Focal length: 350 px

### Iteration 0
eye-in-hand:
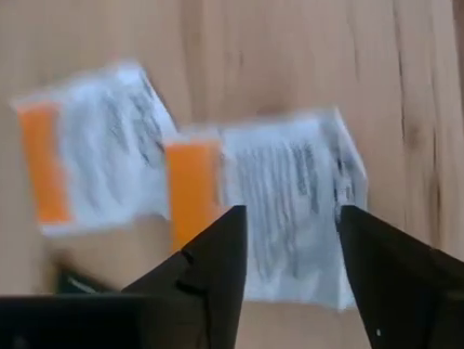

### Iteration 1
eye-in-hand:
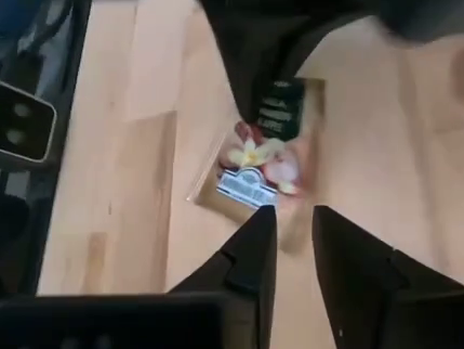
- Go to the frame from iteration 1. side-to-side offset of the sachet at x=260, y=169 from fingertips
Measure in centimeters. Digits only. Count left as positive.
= 1.3
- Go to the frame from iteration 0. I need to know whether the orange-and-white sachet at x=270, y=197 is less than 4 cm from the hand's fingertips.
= yep

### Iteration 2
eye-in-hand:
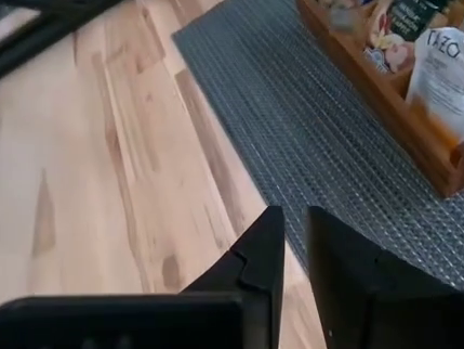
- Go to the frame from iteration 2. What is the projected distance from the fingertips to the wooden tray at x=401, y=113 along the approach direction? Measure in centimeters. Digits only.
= 14.2
